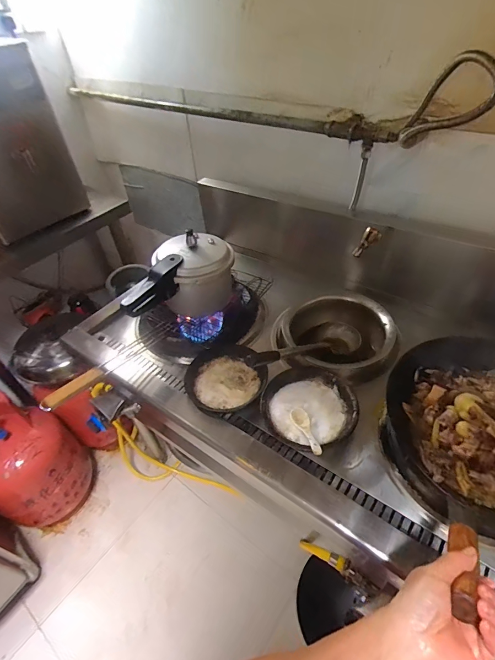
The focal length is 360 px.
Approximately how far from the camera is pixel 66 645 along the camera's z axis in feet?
3.81

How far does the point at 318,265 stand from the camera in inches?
58.42

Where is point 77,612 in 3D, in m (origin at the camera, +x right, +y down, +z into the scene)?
(-0.578, 0.965, 1.211)

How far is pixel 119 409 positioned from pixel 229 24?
0.99 metres

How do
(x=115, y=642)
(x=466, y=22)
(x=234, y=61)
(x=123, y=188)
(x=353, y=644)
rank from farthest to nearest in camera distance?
(x=123, y=188) > (x=115, y=642) > (x=234, y=61) > (x=466, y=22) > (x=353, y=644)

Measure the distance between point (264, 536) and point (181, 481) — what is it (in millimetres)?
401

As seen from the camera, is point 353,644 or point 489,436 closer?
point 353,644

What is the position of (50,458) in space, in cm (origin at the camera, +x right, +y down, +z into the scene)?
(-66.6, 43.6, 120.3)

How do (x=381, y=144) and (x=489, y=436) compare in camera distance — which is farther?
(x=381, y=144)

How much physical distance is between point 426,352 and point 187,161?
3.417 ft

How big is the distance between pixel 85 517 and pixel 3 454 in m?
0.49

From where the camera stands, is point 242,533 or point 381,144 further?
point 242,533

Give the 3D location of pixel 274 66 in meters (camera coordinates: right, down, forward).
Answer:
(0.069, -0.670, 0.904)

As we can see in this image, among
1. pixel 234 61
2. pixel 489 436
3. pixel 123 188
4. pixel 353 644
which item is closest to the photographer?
pixel 353 644

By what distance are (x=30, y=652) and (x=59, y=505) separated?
42.6 centimetres

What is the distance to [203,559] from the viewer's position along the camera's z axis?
130.0cm

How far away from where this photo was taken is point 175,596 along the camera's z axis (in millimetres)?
1243

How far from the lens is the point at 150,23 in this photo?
96.3 centimetres

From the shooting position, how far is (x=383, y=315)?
89.6 cm

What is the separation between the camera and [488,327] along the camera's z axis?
1.06 metres

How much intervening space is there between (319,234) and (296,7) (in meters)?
0.76

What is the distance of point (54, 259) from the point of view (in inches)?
58.24

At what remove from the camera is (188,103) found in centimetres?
107.8
